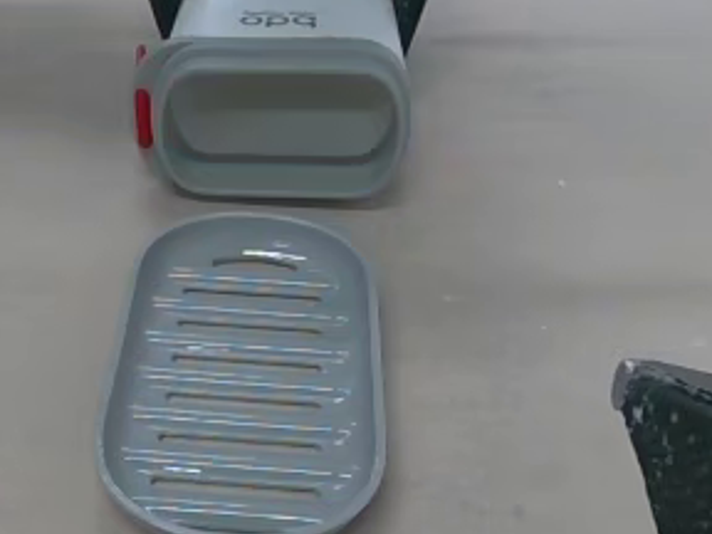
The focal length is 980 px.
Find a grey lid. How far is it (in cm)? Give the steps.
Location: (243, 443)
Opposite edges: (110, 385), (381, 385)
Size in pixels = 381 - 110 = 271 px
True size ≈ 6.2 cm
Depth = focal length * true size / size in pixels = 980 * 6.2 / 271 = 22.4 cm
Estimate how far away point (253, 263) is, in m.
0.26
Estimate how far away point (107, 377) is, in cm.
22.0
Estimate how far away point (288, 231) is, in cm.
26.6
